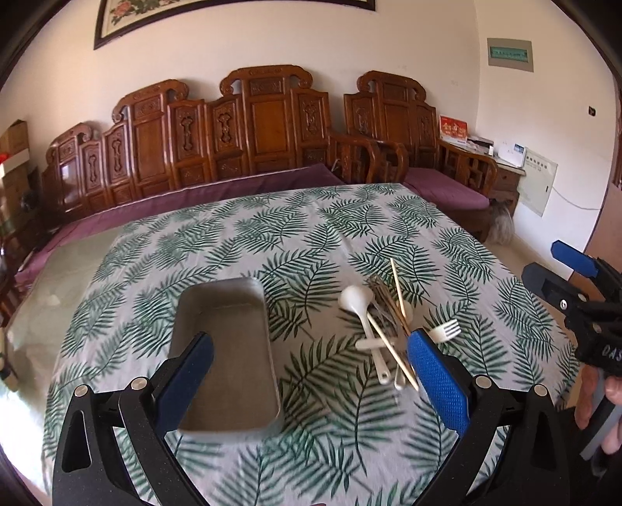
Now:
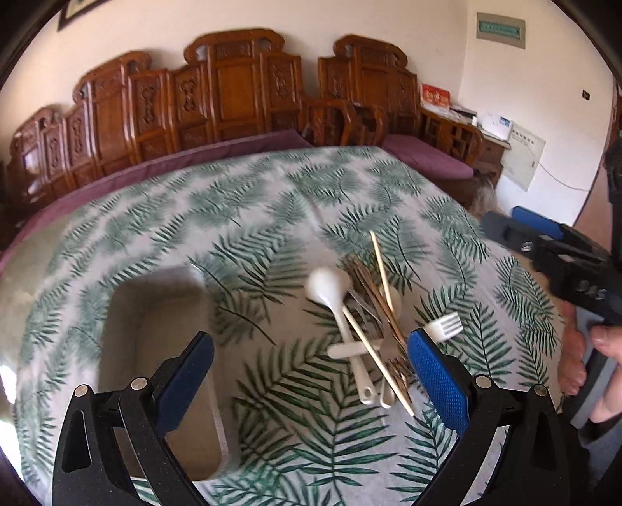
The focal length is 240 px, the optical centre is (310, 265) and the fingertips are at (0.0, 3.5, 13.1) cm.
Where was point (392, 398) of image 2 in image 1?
[404, 382]
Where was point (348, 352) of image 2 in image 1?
[370, 345]
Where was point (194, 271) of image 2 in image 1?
[254, 283]
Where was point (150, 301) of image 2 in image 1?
[210, 305]
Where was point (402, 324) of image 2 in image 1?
[412, 328]
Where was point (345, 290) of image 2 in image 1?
[369, 302]
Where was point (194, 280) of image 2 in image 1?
[254, 289]
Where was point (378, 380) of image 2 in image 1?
[393, 369]
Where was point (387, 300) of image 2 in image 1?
[401, 310]
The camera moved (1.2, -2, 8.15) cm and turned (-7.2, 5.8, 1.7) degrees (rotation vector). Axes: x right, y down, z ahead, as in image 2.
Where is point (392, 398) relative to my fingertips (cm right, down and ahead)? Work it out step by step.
In image 1: (404, 382)
Lens distortion: large, but it mostly cancels out here
With the camera's turn undone = (404, 382) rotated by (7.2, -5.8, -1.7) degrees = (376, 341)
Shift in y = 341 - 398 = -57 px
Pixels from centre = 341 - 265 = 76 px
Depth = (focal length × move down - pixels from centre × move ahead) / shift = (240 × (-2) - 76 × 8.15) / (-57) = (-480 - 619.4) / (-57) = -1099.4 / (-57) = 19.3 cm
Right of the camera ≈ 7.8 cm
Down from the camera ≈ 12.6 cm
From the fingertips = (right, down, depth) - fingertips = (7.8, 12.6, 19.3) - (0.0, 3.5, 13.1) = (7.8, 9.1, 6.2) cm
Would closing now pinch that exact spot? no
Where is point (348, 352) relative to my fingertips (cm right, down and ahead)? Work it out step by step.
In image 1: (370, 345)
Lens distortion: small
With the camera's turn undone = (370, 345) rotated by (7.2, -5.8, -1.7) degrees = (345, 310)
Shift in y = 310 - 352 = -42 px
Pixels from centre = 310 - 265 = 45 px
Depth = (focal length × move down - pixels from centre × move ahead) / shift = (240 × (-2) - 45 × 8.15) / (-42) = (-480 - 366.75) / (-42) = -846.75 / (-42) = 20.2 cm
Right of the camera ≈ 3.4 cm
Down from the camera ≈ 7.8 cm
From the fingertips = (right, down, depth) - fingertips = (3.4, 7.8, 20.2) - (0.0, 3.5, 13.1) = (3.4, 4.3, 7.1) cm
Would closing now pinch that exact spot? no
